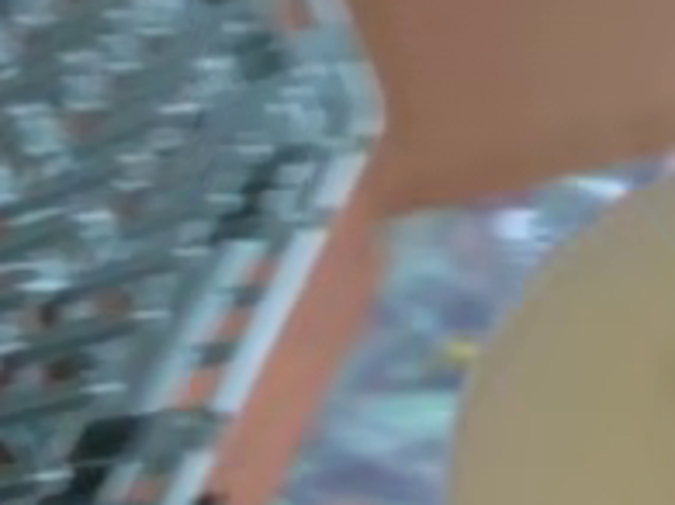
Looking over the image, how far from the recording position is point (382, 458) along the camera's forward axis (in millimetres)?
1123

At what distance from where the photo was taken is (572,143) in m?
0.917

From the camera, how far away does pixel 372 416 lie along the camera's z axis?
1.100 meters

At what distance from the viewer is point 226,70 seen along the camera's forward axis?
73.6 cm

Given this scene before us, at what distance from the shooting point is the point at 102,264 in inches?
23.15

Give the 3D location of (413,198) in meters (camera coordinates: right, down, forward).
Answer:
(0.061, -0.043, 0.980)

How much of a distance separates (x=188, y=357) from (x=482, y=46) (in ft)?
1.434

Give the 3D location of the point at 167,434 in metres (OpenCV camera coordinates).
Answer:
(-0.079, 0.084, 0.512)

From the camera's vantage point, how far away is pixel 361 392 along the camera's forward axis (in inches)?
42.93

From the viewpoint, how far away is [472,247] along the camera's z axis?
98.7 cm

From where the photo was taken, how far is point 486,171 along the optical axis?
3.107 ft

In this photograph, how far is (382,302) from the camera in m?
1.036

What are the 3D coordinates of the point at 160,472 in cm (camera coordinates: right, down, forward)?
(-7.8, 9.7, 48.6)
